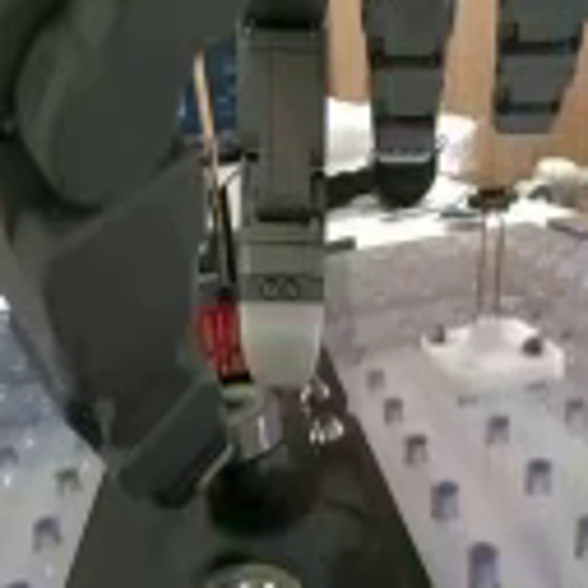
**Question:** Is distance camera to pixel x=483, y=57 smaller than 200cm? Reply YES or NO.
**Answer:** NO

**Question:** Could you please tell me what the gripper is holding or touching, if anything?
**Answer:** The dark fingers appear to be pinching a small silvery metal piece.

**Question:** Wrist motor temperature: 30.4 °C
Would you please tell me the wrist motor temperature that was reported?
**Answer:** The reported wrist motor temperature is 30.4 °C.

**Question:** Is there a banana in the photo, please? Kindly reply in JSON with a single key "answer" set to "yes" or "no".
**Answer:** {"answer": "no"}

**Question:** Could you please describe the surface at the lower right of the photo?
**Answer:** It is a pale surface with rows of dark holes in it.

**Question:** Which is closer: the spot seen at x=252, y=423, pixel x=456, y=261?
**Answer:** The closer one is the spot seen at x=252, y=423.

